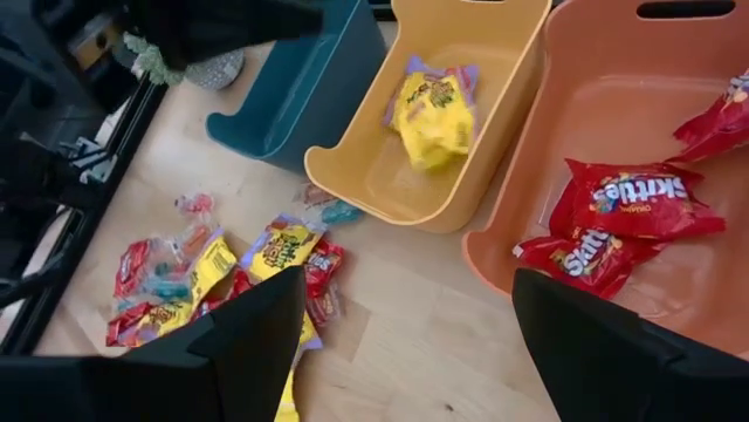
Input: Determine the axial distance between the fingertips and the teal bin at (276, 113). (Unit: millimeters)
Output: 394mm forward.
Input: How far am I from the yellow bin at (457, 33), measured at the fingertips? (Unit: millimeters)
Output: Close to 318mm.
Input: What distance is the orange bin at (640, 69) from the robot's fingertips? (Unit: millimeters)
Output: Something like 276mm.
Input: please estimate depth for the red packet at (636, 201)
(Unit: millimeters)
Output: The depth is 243mm.
Input: Left/right offset of the teal bin at (276, 113) with respect to the end effector? (Unit: millimeters)
Output: Estimate: 136mm to the left.
Input: Which way is the red packet at (636, 201), left or right of the gripper jaws?
Output: Going by the photo, right.
